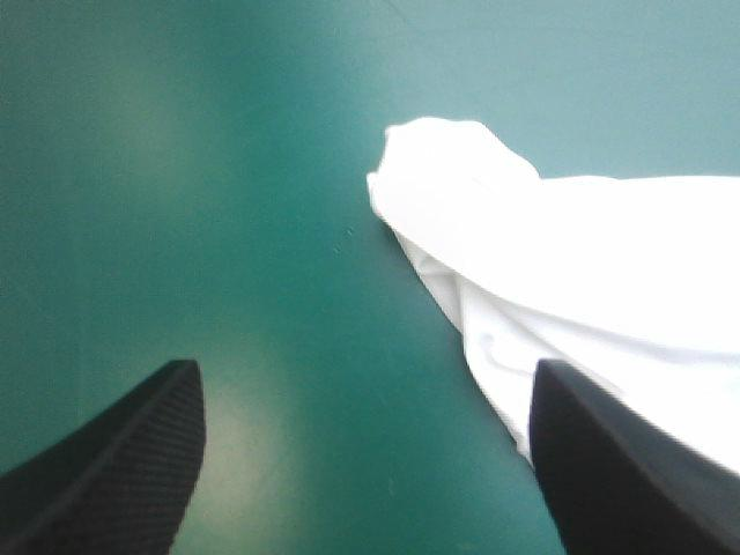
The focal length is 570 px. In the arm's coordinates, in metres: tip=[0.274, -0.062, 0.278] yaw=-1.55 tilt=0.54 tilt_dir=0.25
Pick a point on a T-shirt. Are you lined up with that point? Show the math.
T-shirt: pixel (579, 279)
Where the gripper would land: (418, 361)
Error right in the picture ≈ 0.088 m
Error up in the picture ≈ 0.041 m
Picture right, in the arm's axes = (cos(yaw), sin(yaw)) = (cos(-1.55), sin(-1.55)) = (0.021, -1.000)
Picture up, in the arm's axes = (-sin(yaw), cos(yaw)) = (1.000, 0.021)
Move = error right × picture right + error up × picture up = 0.088 × (0.021, -1.000) + 0.041 × (1.000, 0.021) = (0.043, -0.087) m
New position = tip + move = (0.274, -0.062) + (0.043, -0.087) = (0.317, -0.149) m
Distance to move = √(0.043² + (-0.087)²) = 0.097 m
Lined up (within 0.02 m)? 0.097 ≥ 0.02, so no
